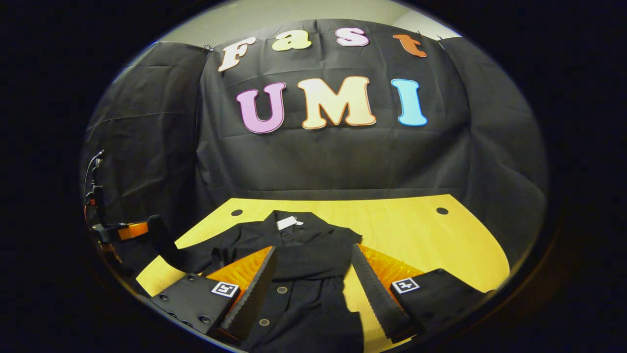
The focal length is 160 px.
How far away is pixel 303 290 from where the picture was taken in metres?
0.266

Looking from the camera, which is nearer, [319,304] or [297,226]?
[319,304]

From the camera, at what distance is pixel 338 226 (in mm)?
483

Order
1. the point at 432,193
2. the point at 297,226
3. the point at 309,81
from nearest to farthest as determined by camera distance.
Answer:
the point at 297,226 → the point at 309,81 → the point at 432,193

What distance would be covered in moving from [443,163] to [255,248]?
0.965 m

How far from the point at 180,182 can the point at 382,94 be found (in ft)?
3.820

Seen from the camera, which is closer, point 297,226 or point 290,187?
point 297,226

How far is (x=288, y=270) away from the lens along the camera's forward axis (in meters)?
0.311

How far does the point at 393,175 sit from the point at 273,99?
746 millimetres

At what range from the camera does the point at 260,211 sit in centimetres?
62.4

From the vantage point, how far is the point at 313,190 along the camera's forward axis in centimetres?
84.5

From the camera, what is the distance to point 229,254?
0.362m

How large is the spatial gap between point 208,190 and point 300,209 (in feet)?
2.253

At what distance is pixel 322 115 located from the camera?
26.51 inches

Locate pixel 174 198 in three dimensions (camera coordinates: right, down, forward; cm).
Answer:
(-73.9, 4.2, 64.5)

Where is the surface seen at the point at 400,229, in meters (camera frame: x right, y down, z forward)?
(0.268, 0.124, 0.414)

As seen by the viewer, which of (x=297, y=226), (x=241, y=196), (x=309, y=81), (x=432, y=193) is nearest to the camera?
(x=297, y=226)

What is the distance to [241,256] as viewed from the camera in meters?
0.365

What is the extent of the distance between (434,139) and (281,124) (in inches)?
31.08

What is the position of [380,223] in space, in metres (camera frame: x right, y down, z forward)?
(0.219, 0.112, 0.461)

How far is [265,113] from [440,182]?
1031mm

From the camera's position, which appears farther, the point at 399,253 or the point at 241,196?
the point at 241,196

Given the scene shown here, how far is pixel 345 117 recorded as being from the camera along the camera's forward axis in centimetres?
65.9
